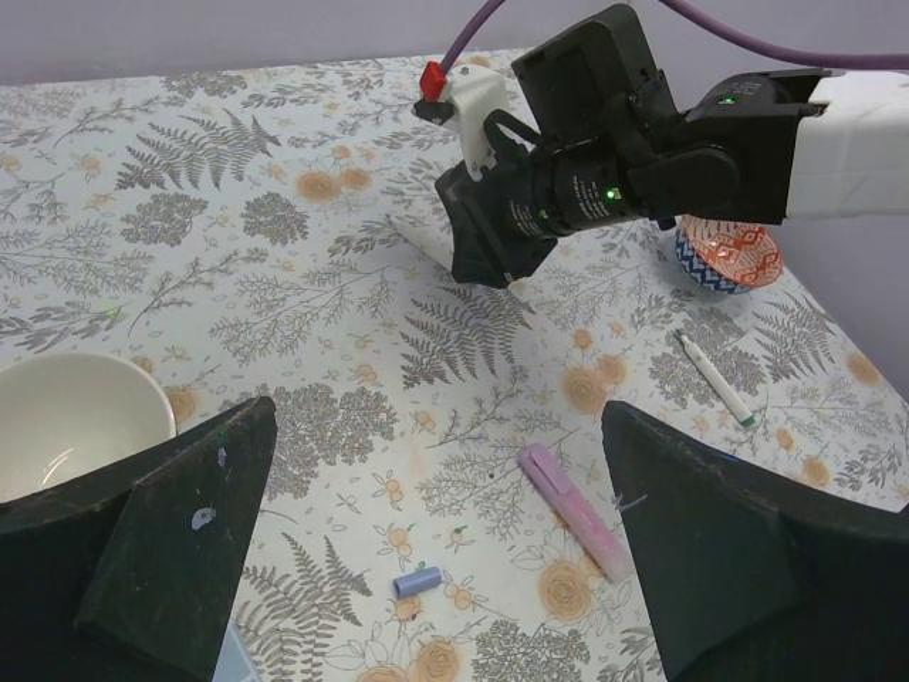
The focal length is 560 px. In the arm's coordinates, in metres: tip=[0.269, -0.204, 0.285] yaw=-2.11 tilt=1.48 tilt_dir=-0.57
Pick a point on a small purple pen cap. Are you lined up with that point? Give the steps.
Small purple pen cap: at (418, 581)
Spot straight below the gripper: (322, 594)
Offset right in the picture ≈ 0.062 m
Offset up in the picture ≈ 0.010 m
Picture right, in the arm's axes = (cos(yaw), sin(yaw)) = (cos(-2.11), sin(-2.11)) = (-0.513, -0.858)
Picture up, in the arm's axes = (-sin(yaw), cos(yaw)) = (0.858, -0.513)
Move = offset right × picture right + offset up × picture up = 0.062 × (-0.513, -0.858) + 0.010 × (0.858, -0.513) = (-0.023, -0.058) m
Target = tip + move = (0.269, -0.204) + (-0.023, -0.058) = (0.246, -0.262) m
Distance to move = √((-0.023)² + (-0.058)²) = 0.062 m
Lined up (within 0.02 m)? 0.062 ≥ 0.02, so no
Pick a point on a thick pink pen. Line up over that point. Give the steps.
Thick pink pen: at (574, 507)
Spot straight below the gripper: (322, 594)
Offset right in the picture ≈ 0.179 m
Offset up in the picture ≈ 0.069 m
Picture right, in the arm's axes = (cos(yaw), sin(yaw)) = (cos(-2.11), sin(-2.11)) = (-0.513, -0.858)
Picture up, in the arm's axes = (-sin(yaw), cos(yaw)) = (0.858, -0.513)
Move = offset right × picture right + offset up × picture up = 0.179 × (-0.513, -0.858) + 0.069 × (0.858, -0.513) = (-0.033, -0.189) m
Target = tip + move = (0.269, -0.204) + (-0.033, -0.189) = (0.236, -0.393) m
Distance to move = √((-0.033)² + (-0.189)²) = 0.192 m
Lined up to begin with (within 0.02 m)? 0.192 ≥ 0.02, so no
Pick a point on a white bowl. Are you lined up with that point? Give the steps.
White bowl: at (71, 424)
Spot straight below the gripper: (322, 594)
Offset right in the picture ≈ -0.163 m
Offset up in the picture ≈ 0.075 m
Picture right, in the arm's axes = (cos(yaw), sin(yaw)) = (cos(-2.11), sin(-2.11)) = (-0.513, -0.858)
Picture up, in the arm's axes = (-sin(yaw), cos(yaw)) = (0.858, -0.513)
Move = offset right × picture right + offset up × picture up = -0.163 × (-0.513, -0.858) + 0.075 × (0.858, -0.513) = (0.148, 0.101) m
Target = tip + move = (0.269, -0.204) + (0.148, 0.101) = (0.417, -0.103) m
Distance to move = √(0.148² + 0.101²) = 0.179 m
Lined up (within 0.02 m)? 0.179 ≥ 0.02, so no
